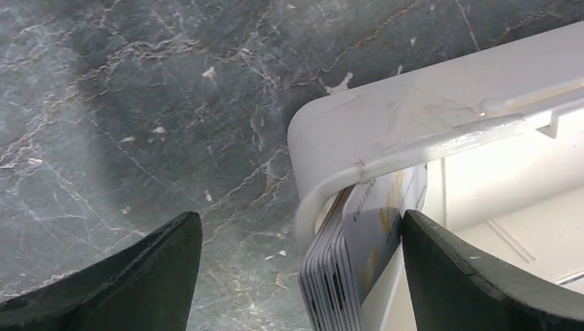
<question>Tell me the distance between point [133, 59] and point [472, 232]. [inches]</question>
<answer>6.1in</answer>
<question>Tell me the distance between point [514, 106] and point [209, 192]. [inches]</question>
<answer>4.2in</answer>
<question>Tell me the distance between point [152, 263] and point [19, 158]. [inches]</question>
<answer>2.9in</answer>
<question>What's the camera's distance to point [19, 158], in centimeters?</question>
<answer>14.1cm</answer>
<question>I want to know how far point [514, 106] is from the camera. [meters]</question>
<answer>0.112m</answer>
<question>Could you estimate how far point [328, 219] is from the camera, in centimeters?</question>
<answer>11.0cm</answer>
